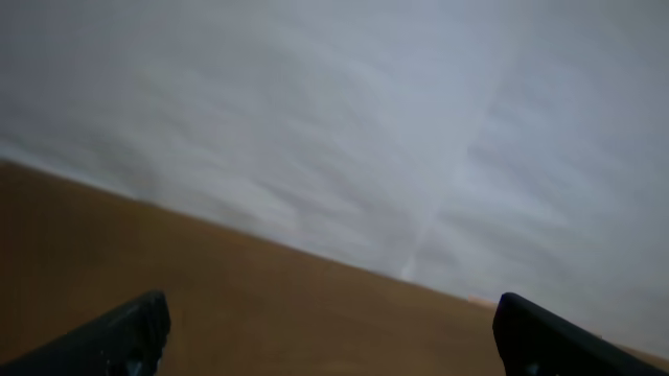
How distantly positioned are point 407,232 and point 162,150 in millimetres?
507

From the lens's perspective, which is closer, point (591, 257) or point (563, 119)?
point (563, 119)

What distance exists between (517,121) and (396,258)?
356mm

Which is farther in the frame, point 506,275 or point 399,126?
point 506,275

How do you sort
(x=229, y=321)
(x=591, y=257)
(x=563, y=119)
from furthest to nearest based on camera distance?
1. (x=591, y=257)
2. (x=563, y=119)
3. (x=229, y=321)

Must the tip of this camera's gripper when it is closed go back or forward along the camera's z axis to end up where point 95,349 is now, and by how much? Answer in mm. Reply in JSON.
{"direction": "back", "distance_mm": 24}

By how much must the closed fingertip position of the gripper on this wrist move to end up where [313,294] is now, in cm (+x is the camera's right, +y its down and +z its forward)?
(-2.4, 14.5, 48.6)

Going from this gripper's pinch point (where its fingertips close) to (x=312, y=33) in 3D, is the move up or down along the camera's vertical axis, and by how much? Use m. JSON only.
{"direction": "up", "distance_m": 0.300}

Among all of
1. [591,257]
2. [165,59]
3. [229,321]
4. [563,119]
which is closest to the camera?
[229,321]

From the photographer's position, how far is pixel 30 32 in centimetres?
56.7

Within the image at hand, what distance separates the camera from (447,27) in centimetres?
57.6

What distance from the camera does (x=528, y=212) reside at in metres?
0.687

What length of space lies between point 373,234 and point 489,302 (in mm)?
320

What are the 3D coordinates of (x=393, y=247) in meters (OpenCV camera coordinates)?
(0.139, 0.122, 0.711)

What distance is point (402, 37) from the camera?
22.81 inches

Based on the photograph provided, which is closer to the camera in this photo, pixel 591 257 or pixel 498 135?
pixel 498 135

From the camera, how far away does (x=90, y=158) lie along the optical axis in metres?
0.642

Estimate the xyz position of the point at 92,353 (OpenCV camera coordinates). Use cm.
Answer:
(-5.0, 3.5, 7.2)

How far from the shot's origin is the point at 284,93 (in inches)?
23.90

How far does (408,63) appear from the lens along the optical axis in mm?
593

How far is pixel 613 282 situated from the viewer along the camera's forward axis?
0.742 metres

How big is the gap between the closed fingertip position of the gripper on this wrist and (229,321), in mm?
411

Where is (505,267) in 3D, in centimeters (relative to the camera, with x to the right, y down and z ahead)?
(38.5, 17.1, 72.8)

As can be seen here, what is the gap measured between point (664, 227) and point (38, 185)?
4.006ft

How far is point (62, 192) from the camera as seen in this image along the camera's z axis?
600 millimetres

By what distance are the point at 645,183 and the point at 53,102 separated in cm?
113.9

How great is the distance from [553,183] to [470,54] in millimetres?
308
